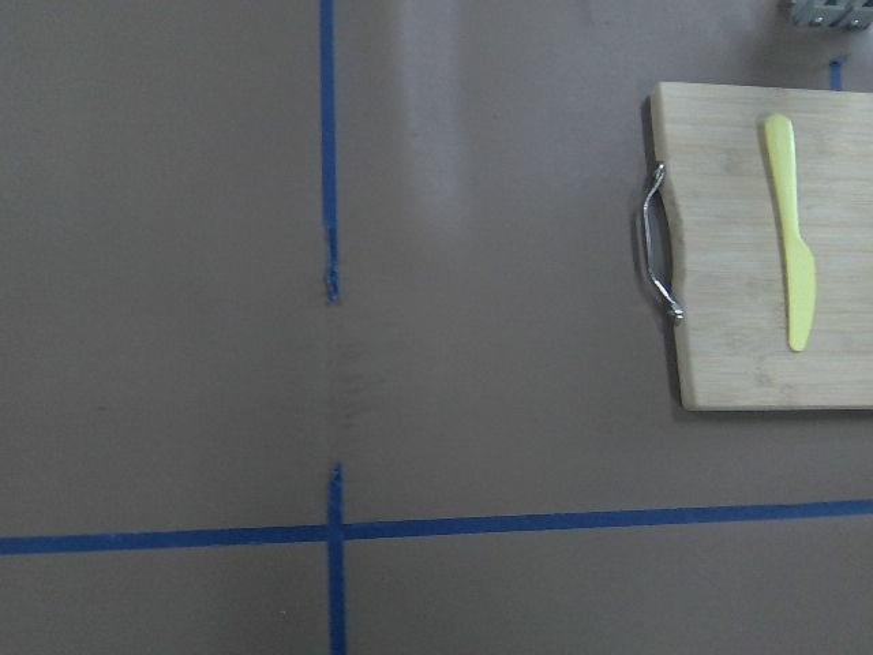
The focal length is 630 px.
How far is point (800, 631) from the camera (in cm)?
41.2
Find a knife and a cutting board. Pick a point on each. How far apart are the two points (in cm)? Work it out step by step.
Knife: at (778, 126), depth: about 46.8 cm
Cutting board: at (738, 362), depth: about 43.1 cm
Difference across the image: about 17.9 cm
Depth difference = 46.8 - 43.1 = 3.7 cm
Distance = sqrt(difference across the image^2 + depth difference^2) = sqrt(17.9^2 + 3.7^2) = 18.3 cm
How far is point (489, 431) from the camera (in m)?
0.418
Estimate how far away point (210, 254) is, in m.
0.422
